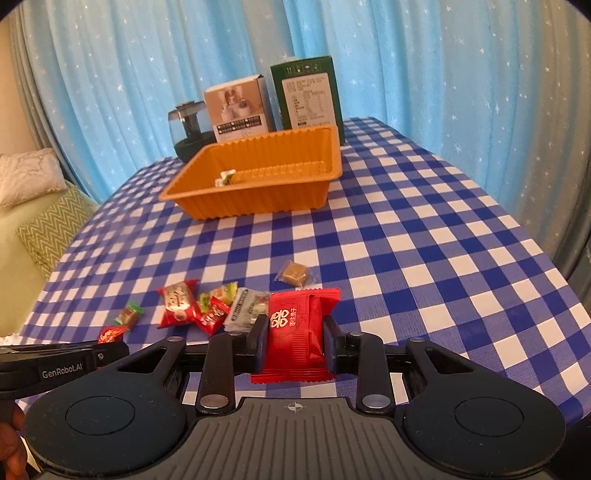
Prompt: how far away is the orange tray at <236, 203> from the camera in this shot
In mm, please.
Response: 392 millimetres

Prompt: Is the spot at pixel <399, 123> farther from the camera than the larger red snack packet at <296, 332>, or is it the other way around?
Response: the spot at pixel <399, 123>

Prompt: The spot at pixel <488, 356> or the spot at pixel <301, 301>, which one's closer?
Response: the spot at pixel <301, 301>

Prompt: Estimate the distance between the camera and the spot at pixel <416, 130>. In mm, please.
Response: 794 millimetres

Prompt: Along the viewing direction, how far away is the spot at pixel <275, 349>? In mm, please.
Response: 127 millimetres

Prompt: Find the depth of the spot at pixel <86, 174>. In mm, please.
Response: 1162 millimetres

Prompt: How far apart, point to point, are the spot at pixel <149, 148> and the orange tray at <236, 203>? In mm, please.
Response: 935 millimetres

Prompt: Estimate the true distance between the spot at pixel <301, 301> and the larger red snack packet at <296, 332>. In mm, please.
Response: 19 millimetres

